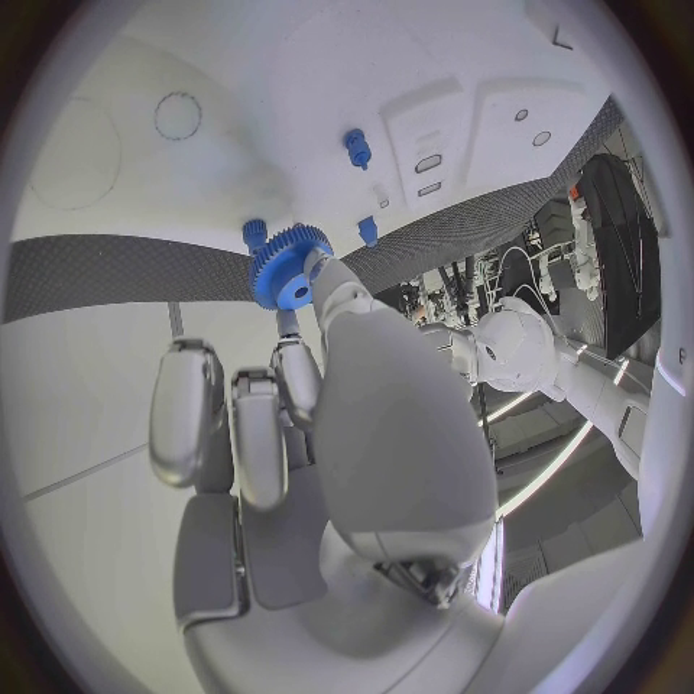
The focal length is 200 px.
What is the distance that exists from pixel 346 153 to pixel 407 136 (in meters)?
0.04

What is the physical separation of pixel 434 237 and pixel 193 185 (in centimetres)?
35.0

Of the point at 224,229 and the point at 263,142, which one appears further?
the point at 224,229

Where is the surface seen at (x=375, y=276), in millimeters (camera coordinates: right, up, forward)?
(84, 132, 451)

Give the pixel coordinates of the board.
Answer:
(174, 74)

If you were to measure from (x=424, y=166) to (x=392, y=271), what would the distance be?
325 millimetres

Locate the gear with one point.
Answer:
(288, 269)

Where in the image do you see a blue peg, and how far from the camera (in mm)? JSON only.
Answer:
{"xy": [255, 233], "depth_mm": 141}

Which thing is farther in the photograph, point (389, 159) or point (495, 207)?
point (495, 207)

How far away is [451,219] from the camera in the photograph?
248 mm

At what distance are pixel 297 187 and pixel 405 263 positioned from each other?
34.8cm

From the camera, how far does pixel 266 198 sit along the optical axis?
0.13m

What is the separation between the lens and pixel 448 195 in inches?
6.98

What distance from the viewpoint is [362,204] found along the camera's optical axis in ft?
0.57

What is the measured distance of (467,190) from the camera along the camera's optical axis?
0.17 m

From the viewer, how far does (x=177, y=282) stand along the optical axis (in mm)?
179

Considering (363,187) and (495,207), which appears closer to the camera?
(363,187)

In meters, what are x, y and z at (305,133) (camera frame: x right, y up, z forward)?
(-0.020, 0.099, 0.087)

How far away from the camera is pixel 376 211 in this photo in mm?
190

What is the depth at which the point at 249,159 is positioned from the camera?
0.09m
